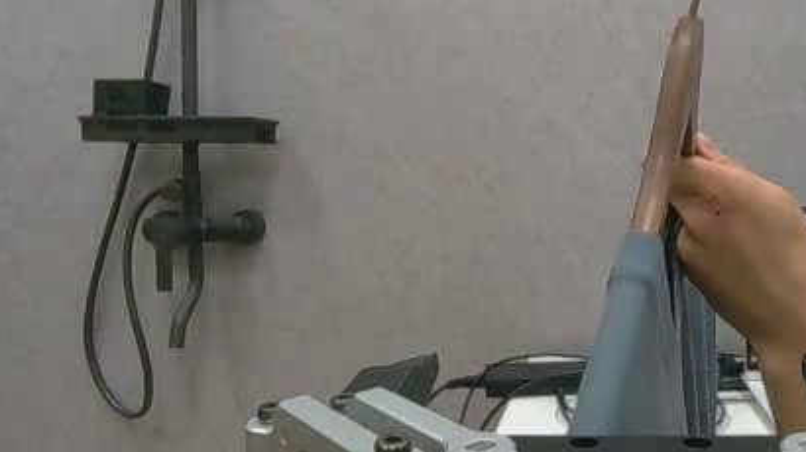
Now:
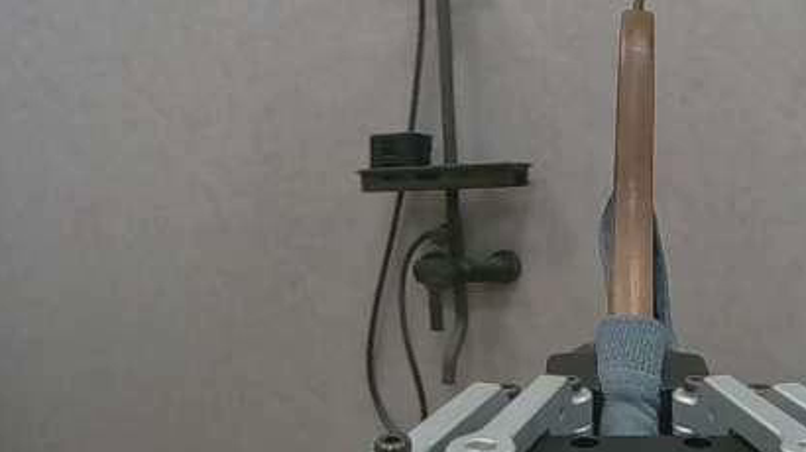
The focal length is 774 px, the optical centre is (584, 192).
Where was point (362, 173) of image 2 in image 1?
[83, 120]
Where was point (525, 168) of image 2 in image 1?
[273, 125]
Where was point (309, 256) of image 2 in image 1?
[18, 211]
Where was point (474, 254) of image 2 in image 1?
[214, 213]
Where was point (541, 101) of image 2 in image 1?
[293, 58]
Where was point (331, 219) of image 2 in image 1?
[47, 170]
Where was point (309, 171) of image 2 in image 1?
[22, 117]
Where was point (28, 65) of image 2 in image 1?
out of view
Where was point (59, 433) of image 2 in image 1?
out of view
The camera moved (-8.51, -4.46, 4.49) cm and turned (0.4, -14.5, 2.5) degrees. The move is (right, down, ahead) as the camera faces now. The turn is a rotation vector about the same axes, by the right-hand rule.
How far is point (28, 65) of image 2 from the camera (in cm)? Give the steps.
Same point in image 1: out of view, so can't triangulate
Depth ≈ 171.4 cm
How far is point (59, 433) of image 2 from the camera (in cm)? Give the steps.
Same point in image 1: out of view, so can't triangulate
Depth ≈ 174.1 cm
